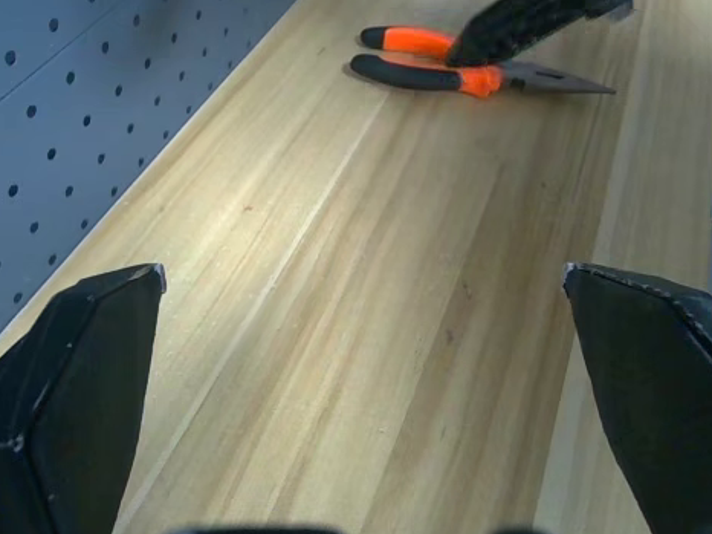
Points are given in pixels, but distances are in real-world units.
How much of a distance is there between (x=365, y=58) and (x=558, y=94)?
12.2 centimetres

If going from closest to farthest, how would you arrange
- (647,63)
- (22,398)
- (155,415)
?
1. (22,398)
2. (155,415)
3. (647,63)

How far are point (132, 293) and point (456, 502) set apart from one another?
18.4cm

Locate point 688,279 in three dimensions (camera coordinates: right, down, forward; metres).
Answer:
(0.161, 0.006, 0.302)

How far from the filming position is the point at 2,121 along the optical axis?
0.218 meters

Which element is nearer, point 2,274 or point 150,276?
point 150,276

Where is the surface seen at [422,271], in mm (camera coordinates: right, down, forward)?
(31, 2, 295)

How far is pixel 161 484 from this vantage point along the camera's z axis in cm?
23.1

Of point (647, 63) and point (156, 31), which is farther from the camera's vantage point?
point (647, 63)

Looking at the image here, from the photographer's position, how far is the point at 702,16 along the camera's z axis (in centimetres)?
44.4

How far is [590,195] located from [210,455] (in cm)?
23.4

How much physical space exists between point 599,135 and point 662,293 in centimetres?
30.5

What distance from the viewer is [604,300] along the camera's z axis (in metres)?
0.098

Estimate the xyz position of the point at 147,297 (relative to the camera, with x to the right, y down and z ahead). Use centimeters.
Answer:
(-3.4, 0.5, 9.6)

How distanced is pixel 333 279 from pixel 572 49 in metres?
0.249

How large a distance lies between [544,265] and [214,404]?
0.556ft

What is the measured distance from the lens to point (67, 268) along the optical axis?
282mm

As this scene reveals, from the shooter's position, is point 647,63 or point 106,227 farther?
point 647,63

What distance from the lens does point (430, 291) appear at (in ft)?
0.946

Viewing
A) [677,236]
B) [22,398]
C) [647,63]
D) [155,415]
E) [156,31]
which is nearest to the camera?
[22,398]

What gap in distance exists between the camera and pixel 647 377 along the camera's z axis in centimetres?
8.5

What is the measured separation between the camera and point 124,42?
0.266 meters

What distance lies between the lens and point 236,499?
23.0 cm
